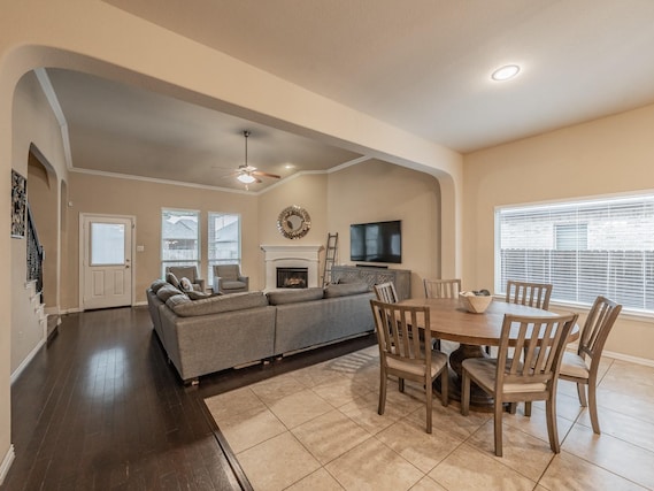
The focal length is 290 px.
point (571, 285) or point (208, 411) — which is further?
point (571, 285)

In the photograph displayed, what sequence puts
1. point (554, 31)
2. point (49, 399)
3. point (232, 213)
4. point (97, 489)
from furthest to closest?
point (232, 213)
point (49, 399)
point (554, 31)
point (97, 489)

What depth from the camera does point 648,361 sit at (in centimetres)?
298

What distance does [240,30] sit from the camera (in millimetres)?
2082

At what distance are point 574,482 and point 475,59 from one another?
295cm

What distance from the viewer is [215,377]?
302cm

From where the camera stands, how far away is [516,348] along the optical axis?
1.73 metres

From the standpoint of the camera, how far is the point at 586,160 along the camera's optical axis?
334 cm

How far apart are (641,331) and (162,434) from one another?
4.76m

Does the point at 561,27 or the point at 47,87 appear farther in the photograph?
the point at 47,87

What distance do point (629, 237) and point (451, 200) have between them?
212 cm

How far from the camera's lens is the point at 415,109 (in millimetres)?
3174

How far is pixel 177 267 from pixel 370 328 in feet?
16.5

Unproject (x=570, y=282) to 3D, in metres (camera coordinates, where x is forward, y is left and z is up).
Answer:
(3.58, -3.16, -0.48)

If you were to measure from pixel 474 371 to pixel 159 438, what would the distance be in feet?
7.45

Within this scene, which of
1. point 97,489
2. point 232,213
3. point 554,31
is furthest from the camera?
point 232,213

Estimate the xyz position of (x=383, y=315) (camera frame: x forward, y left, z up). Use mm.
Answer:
(2155, -432, -530)

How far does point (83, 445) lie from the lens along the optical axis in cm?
201

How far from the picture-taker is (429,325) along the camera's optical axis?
6.40 ft

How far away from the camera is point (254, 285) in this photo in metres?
8.56

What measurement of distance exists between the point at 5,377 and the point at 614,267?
546 centimetres

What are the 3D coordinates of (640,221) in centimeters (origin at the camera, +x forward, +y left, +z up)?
(304, -350, 27)

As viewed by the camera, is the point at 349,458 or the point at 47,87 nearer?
the point at 349,458
